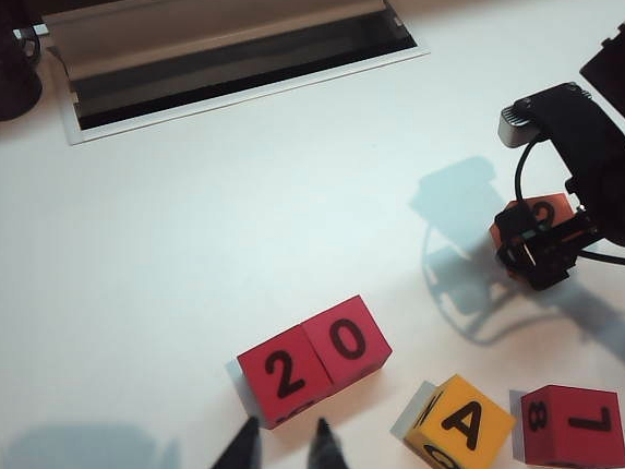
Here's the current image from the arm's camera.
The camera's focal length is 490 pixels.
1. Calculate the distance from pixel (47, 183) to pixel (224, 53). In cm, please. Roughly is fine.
23 cm
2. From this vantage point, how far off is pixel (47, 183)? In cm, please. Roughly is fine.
47 cm
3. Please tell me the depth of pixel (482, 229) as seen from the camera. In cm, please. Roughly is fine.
47 cm
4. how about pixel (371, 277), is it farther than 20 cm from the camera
yes
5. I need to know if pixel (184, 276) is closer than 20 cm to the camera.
no
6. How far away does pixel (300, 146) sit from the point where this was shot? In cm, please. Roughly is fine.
50 cm
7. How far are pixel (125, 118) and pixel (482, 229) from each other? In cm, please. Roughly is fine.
37 cm
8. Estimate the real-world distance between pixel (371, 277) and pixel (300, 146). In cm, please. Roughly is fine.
16 cm
